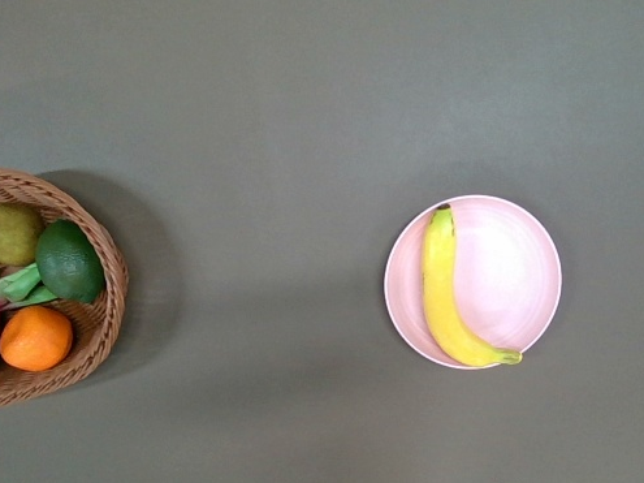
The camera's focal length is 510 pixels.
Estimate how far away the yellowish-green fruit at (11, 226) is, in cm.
56.0
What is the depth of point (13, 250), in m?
0.542
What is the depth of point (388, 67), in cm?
53.8
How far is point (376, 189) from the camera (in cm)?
56.8
